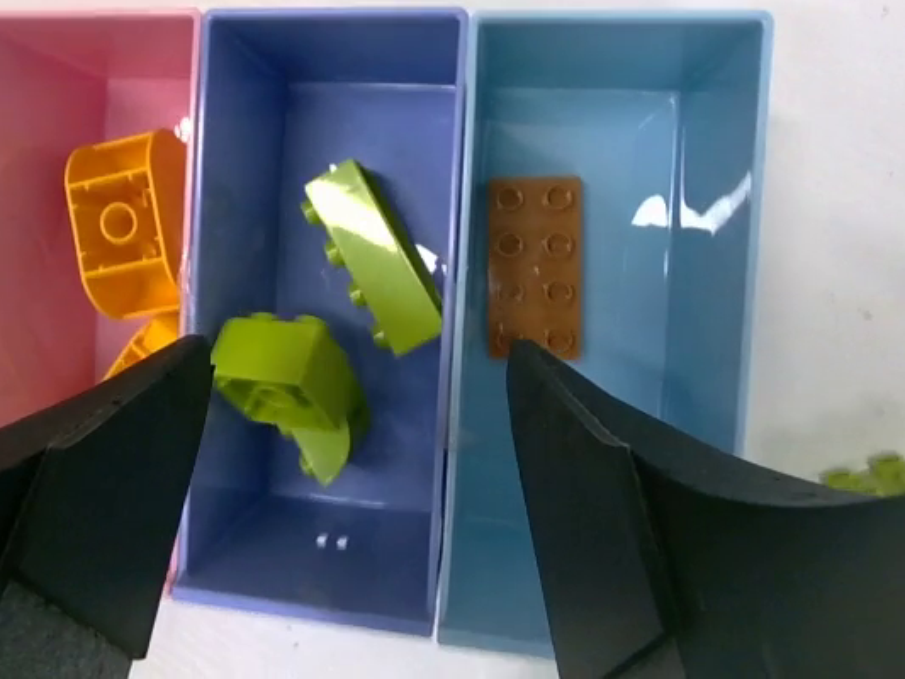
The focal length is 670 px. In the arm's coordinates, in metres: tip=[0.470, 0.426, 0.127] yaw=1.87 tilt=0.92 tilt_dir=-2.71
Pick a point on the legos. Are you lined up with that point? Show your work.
Legos: pixel (286, 369)
Going straight down, the gripper lands at: (401, 333)
Gap right in the picture ~ -0.029 m
Gap up in the picture ~ -0.009 m
Picture right, in the arm's axes = (cos(yaw), sin(yaw)) = (cos(1.87), sin(1.87)) = (-0.295, 0.956)
Picture up, in the arm's axes = (-sin(yaw), cos(yaw)) = (-0.956, -0.295)
Move = gap right * picture right + gap up * picture up = -0.029 * (-0.295, 0.956) + (-0.009) * (-0.956, -0.295) = (0.017, -0.025) m
Goal = tip + move = (0.470, 0.426) + (0.017, -0.025) = (0.487, 0.401) m
Length of the move = sqrt(0.017**2 + (-0.025)**2) = 0.030 m
Lined up (within 0.02 m)? 0.030 >= 0.02, so no
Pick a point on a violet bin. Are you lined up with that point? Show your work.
Violet bin: pixel (333, 31)
Going straight down, the gripper lands at: (401, 333)
Gap right in the picture ~ -0.015 m
Gap up in the picture ~ 0.088 m
Picture right, in the arm's axes = (cos(yaw), sin(yaw)) = (cos(1.87), sin(1.87)) = (-0.295, 0.956)
Picture up, in the arm's axes = (-sin(yaw), cos(yaw)) = (-0.956, -0.295)
Move = gap right * picture right + gap up * picture up = -0.015 * (-0.295, 0.956) + 0.088 * (-0.956, -0.295) = (-0.080, -0.040) m
Goal = tip + move = (0.470, 0.426) + (-0.080, -0.040) = (0.390, 0.386) m
Length of the move = sqrt((-0.080)**2 + (-0.040)**2) = 0.089 m
Lined up (within 0.02 m)? 0.089 >= 0.02, so no
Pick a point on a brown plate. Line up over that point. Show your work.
Brown plate: pixel (537, 267)
Going straight down, the gripper lands at: (401, 333)
Gap right in the picture ~ 0.044 m
Gap up in the picture ~ 0.021 m
Picture right, in the arm's axes = (cos(yaw), sin(yaw)) = (cos(1.87), sin(1.87)) = (-0.295, 0.956)
Picture up, in the arm's axes = (-sin(yaw), cos(yaw)) = (-0.956, -0.295)
Move = gap right * picture right + gap up * picture up = 0.044 * (-0.295, 0.956) + 0.021 * (-0.956, -0.295) = (-0.033, 0.036) m
Goal = tip + move = (0.470, 0.426) + (-0.033, 0.036) = (0.437, 0.462) m
Length of the move = sqrt((-0.033)**2 + 0.036**2) = 0.049 m
Lined up to begin with (within 0.02 m)? 0.049 >= 0.02, so no
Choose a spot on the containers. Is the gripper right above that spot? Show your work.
Containers: pixel (622, 21)
Going straight down, the gripper lands at: (401, 333)
Gap right in the picture ~ 0.063 m
Gap up in the picture ~ 0.082 m
Picture right, in the arm's axes = (cos(yaw), sin(yaw)) = (cos(1.87), sin(1.87)) = (-0.295, 0.956)
Picture up, in the arm's axes = (-sin(yaw), cos(yaw)) = (-0.956, -0.295)
Move = gap right * picture right + gap up * picture up = 0.063 * (-0.295, 0.956) + 0.082 * (-0.956, -0.295) = (-0.097, 0.036) m
Goal = tip + move = (0.470, 0.426) + (-0.097, 0.036) = (0.373, 0.462) m
Length of the move = sqrt((-0.097)**2 + 0.036**2) = 0.103 m
Lined up (within 0.02 m)? 0.103 >= 0.02, so no
